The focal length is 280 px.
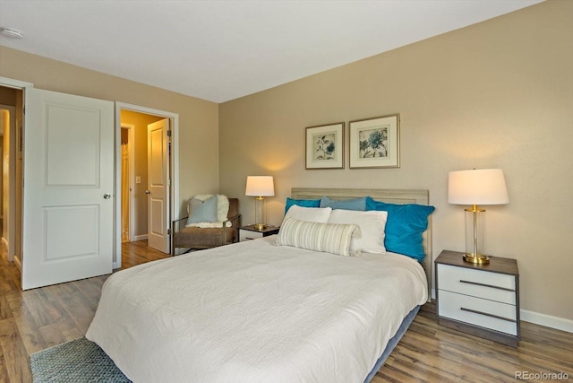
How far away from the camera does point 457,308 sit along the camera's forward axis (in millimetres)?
2070

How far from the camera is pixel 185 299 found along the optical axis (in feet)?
4.55

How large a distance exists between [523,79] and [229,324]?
2.70 meters

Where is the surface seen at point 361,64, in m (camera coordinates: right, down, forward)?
(0.81, -1.37, 3.04)

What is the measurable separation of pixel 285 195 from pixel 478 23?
260 centimetres

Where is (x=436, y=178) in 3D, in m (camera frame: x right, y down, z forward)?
(1.36, -0.11, 2.57)

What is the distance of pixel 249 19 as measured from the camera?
2334 mm

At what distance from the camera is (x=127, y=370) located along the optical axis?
1299mm

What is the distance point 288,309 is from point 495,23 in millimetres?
2721

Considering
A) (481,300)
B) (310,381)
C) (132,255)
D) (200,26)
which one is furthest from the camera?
(132,255)

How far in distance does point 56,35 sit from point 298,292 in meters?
3.15

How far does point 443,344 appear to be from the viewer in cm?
189

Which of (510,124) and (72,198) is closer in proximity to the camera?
(510,124)

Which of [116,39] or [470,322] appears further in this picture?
[116,39]

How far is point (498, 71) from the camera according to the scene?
2279 mm

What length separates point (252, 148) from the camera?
4.19 metres

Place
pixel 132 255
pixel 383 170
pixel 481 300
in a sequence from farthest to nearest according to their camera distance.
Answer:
1. pixel 132 255
2. pixel 383 170
3. pixel 481 300

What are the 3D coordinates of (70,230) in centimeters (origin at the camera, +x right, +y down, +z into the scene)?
(-241, 44, 315)

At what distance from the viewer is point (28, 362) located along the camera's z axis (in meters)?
1.69

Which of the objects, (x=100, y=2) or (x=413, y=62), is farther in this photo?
(x=413, y=62)

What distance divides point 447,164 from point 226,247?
2.09 m

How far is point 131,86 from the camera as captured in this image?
3.72 meters

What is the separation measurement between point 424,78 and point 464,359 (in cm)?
227
